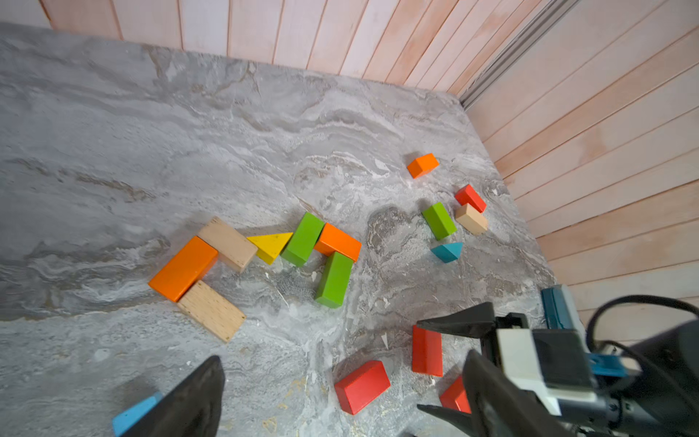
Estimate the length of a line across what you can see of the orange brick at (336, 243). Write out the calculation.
True span ≈ 5.8 cm
Edges: (320, 235), (358, 255)
Span in the image = √((358 − 320)² + (255 − 235)²) = 43 px
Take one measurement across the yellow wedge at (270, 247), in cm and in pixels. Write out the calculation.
True span ≈ 3.1 cm
Edges: (269, 234), (272, 262)
Span in the image = √((272 − 269)² + (262 − 234)²) = 28 px
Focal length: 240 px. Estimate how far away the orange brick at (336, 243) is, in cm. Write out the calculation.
Distance from the camera = focal length × true span ÷ span in the image = 240 × 5.8 ÷ 43 = 32.4 cm
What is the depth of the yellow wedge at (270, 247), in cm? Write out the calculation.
Distance from the camera = focal length × true span ÷ span in the image = 240 × 3.1 ÷ 28 = 26.6 cm
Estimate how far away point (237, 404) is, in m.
0.243
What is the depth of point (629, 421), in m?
0.191
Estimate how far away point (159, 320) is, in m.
0.241
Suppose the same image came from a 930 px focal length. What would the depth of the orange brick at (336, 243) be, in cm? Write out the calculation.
Distance from the camera = focal length × true span ÷ span in the image = 930 × 5.8 ÷ 43 = 125.4 cm
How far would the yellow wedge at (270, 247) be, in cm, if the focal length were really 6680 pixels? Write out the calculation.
Distance from the camera = focal length × true span ÷ span in the image = 6680 × 3.1 ÷ 28 = 739.6 cm
